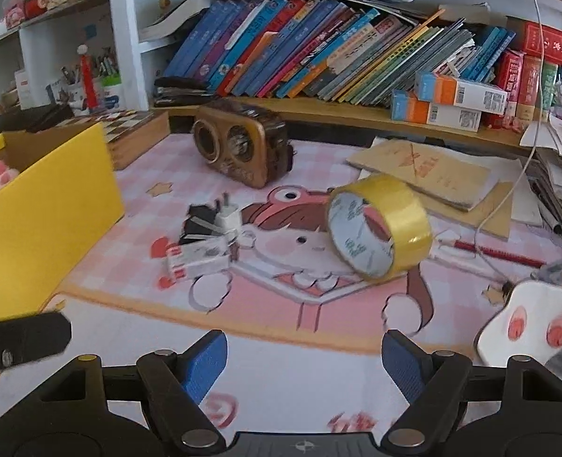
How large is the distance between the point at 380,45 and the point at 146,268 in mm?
493

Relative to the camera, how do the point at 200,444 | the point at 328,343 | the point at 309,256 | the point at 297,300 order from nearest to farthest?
the point at 200,444 < the point at 328,343 < the point at 297,300 < the point at 309,256

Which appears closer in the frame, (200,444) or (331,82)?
(200,444)

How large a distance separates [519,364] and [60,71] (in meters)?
1.108

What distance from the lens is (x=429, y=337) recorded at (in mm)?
246

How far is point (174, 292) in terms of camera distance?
0.974 feet

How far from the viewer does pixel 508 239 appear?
0.336 metres

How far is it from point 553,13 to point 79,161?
890 millimetres

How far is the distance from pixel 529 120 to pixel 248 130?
21.52 inches

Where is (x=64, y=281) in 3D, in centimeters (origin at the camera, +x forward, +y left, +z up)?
(31.0, 22.5, -5.0)

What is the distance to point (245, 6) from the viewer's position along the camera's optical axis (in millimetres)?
532

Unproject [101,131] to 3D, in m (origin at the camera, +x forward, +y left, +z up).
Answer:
(0.336, 0.195, 0.107)

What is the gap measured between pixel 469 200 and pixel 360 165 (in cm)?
15.3

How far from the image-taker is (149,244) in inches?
13.91

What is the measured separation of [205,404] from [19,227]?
8.78 inches

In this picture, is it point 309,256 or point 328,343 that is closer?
point 328,343

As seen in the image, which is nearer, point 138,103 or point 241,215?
point 241,215

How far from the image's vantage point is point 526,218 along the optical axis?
359 mm

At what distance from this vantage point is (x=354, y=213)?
33.1cm

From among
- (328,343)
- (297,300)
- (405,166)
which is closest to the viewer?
(328,343)

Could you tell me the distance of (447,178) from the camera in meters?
0.425

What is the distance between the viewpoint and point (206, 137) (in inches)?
17.58

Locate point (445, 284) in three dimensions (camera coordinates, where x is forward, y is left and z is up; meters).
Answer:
(0.290, -0.148, -0.049)
